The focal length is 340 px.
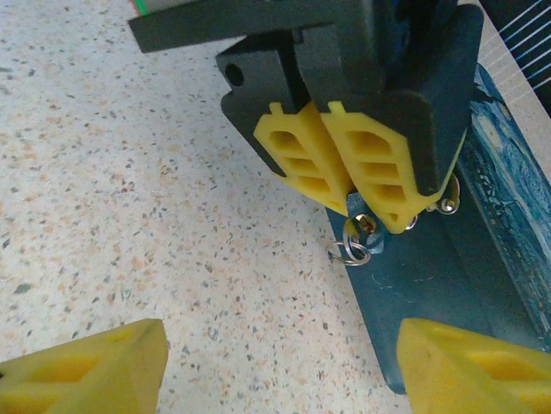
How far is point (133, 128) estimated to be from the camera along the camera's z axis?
6.74 inches

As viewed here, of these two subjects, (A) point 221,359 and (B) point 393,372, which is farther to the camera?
(B) point 393,372

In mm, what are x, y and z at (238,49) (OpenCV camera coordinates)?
(-9, -39, 82)

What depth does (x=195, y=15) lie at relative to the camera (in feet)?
0.24

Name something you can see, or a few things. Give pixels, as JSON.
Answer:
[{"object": "small wire ring", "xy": [349, 252]}]

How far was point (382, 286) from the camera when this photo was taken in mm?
172

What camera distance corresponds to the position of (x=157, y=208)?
0.530ft

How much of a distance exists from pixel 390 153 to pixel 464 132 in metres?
0.04

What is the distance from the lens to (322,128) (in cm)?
9.4

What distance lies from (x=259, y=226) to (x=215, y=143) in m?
0.05

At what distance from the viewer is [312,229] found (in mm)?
202

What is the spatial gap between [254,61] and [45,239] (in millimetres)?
114

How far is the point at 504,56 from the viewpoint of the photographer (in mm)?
504

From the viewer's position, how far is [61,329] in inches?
4.97

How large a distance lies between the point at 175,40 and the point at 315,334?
0.490 feet

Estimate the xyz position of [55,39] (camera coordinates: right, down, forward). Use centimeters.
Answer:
(-11.2, -8.7, 16.9)

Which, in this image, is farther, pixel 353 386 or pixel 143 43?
pixel 353 386

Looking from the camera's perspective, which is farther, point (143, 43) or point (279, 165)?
point (279, 165)
